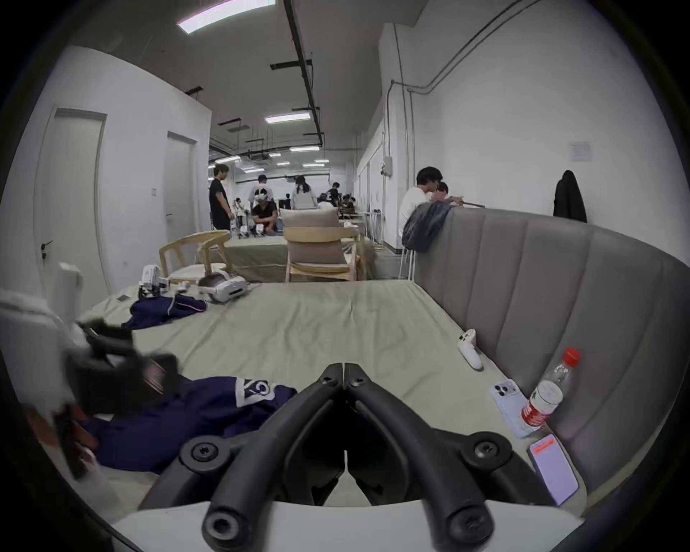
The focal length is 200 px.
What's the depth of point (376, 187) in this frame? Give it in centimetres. around 489.8cm
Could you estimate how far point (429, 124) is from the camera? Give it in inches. around 109.7in
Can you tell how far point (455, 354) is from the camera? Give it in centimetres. around 46.8cm
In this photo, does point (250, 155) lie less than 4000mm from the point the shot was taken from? no
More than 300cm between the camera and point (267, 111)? yes
